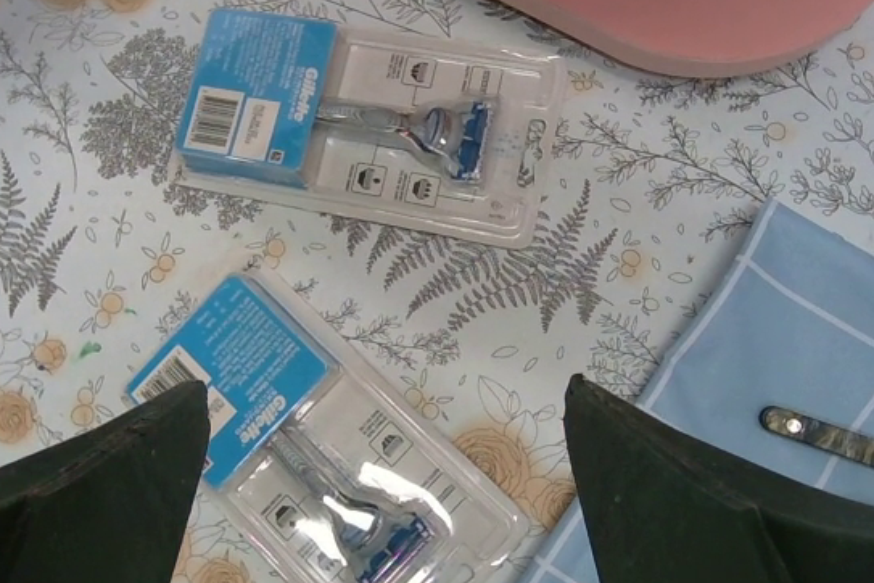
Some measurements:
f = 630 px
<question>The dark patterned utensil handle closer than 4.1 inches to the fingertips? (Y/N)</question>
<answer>N</answer>
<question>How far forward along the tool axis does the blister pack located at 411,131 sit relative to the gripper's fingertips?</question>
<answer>The blister pack located at 411,131 is 7.6 inches ahead.</answer>
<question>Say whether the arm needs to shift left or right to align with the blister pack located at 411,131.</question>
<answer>The blister pack located at 411,131? right.</answer>
